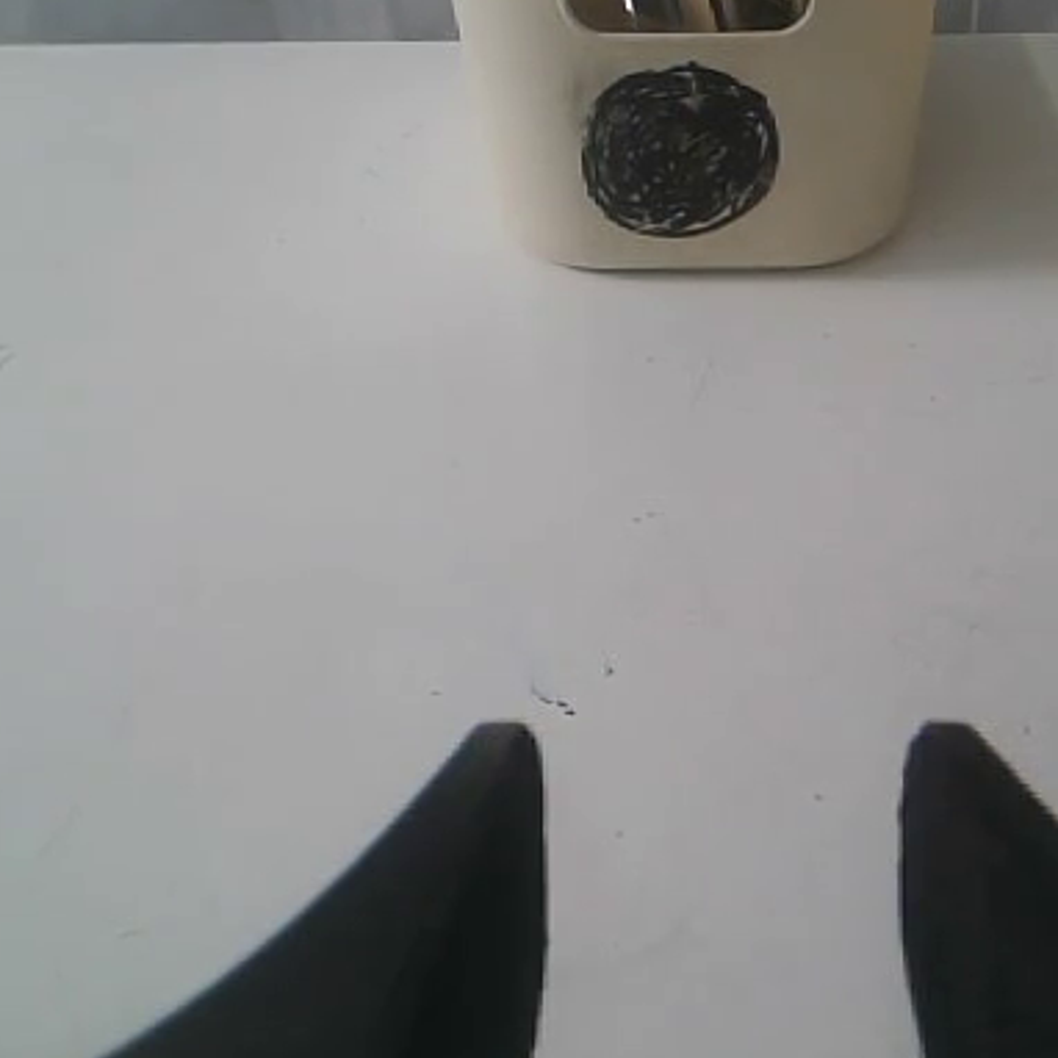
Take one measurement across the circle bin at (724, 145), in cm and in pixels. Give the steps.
Actual size: about 15.5 cm
Edges: (466, 60), (926, 60)
Apparent size = 926 - 466 = 460 px
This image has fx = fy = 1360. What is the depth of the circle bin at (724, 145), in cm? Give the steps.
Distance from the camera = focal length * actual size / apparent size = 1360 * 15.5 / 460 = 45.8 cm
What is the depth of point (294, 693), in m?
0.336
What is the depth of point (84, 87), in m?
0.656
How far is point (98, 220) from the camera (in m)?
0.548
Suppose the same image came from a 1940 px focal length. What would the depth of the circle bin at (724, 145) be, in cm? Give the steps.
Distance from the camera = focal length * actual size / apparent size = 1940 * 15.5 / 460 = 65.4 cm
